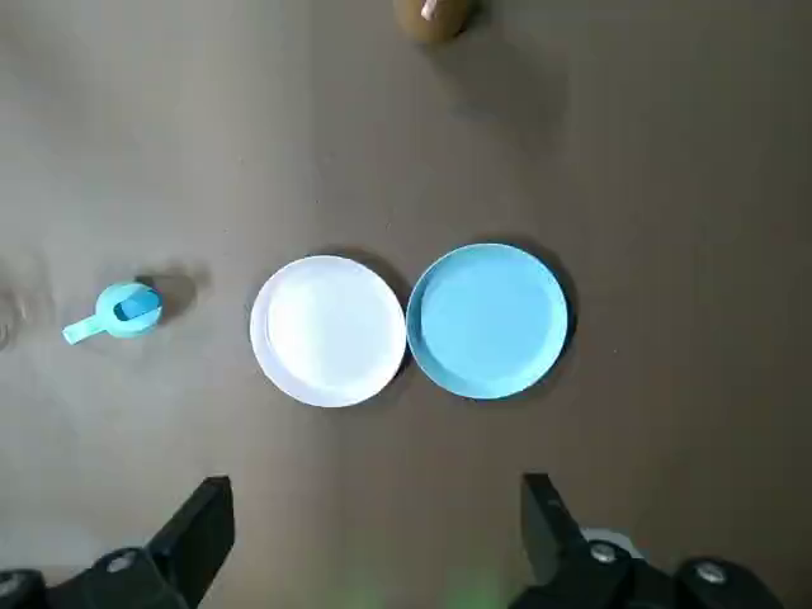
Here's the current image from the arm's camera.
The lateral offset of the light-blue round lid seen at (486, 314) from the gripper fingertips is ninety-nine millimetres right.
